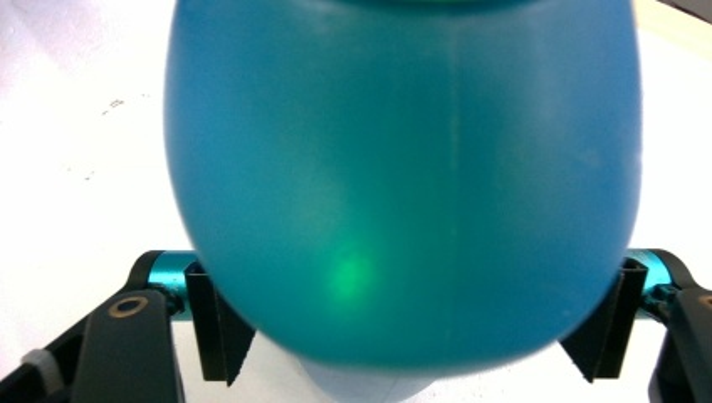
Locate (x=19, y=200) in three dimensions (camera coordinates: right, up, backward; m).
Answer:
(-0.196, 0.000, -0.211)

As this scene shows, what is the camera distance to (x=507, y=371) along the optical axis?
6.60 inches

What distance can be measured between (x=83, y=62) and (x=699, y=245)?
0.42m

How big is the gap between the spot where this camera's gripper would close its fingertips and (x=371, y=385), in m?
0.09

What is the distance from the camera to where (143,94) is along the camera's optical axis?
25.5 centimetres

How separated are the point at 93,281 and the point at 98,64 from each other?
0.17 m

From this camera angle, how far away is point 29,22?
0.29 m

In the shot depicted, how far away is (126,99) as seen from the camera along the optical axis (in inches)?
9.92

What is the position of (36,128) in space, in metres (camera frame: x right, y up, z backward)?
(-0.210, 0.048, -0.238)

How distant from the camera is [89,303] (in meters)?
0.18

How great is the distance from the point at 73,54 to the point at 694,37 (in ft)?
1.60

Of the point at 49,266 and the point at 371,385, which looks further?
the point at 49,266

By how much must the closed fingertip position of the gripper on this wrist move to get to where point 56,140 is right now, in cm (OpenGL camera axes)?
(-20.2, 4.6, -12.2)

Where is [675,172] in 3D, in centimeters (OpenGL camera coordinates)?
(20.1, 1.8, -22.7)

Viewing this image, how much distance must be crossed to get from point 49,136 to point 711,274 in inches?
15.71

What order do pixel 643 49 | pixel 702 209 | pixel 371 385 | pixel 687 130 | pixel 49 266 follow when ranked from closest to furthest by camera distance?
pixel 371 385
pixel 49 266
pixel 702 209
pixel 687 130
pixel 643 49

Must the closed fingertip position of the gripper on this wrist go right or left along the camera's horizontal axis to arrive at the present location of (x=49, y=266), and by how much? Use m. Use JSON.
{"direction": "left", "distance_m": 0.170}

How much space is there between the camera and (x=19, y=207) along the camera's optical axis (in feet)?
0.69

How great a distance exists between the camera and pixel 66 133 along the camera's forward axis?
0.24 m

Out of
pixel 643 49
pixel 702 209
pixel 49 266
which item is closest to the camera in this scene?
pixel 49 266

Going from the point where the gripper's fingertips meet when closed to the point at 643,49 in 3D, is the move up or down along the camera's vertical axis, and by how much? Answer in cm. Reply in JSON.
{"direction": "up", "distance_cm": 12.6}

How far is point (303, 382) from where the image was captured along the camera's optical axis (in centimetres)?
16.4

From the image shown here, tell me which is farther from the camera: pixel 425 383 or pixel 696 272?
pixel 696 272

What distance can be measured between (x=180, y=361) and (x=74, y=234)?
0.323ft

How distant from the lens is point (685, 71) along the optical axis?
0.900 feet

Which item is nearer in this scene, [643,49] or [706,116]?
[706,116]

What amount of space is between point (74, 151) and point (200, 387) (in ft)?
0.56
